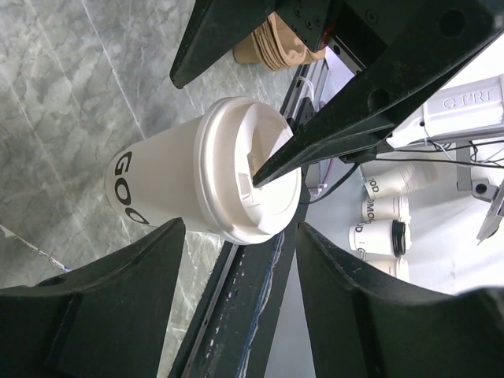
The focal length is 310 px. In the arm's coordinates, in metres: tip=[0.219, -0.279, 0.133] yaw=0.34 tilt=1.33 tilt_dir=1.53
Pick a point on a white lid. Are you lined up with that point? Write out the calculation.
White lid: pixel (242, 131)
Spot straight below the gripper: (214, 229)
Gap right in the image ≈ 0.001 m
Gap up in the image ≈ 0.051 m
Image right, in the arm's axes = (cos(yaw), sin(yaw)) = (cos(0.34), sin(0.34)) = (0.943, 0.333)
Image up, in the arm's axes = (-sin(yaw), cos(yaw)) = (-0.333, 0.943)
Move = gap right · image right + gap up · image up = 0.001 · (0.943, 0.333) + 0.051 · (-0.333, 0.943) = (-0.016, 0.048) m
Goal = tip + move = (0.219, -0.279) + (-0.016, 0.048) = (0.203, -0.231) m
Length of the move = √((-0.016)² + 0.048²) = 0.051 m
Lined up (within 0.02 m)? 0.051 ≥ 0.02, so no
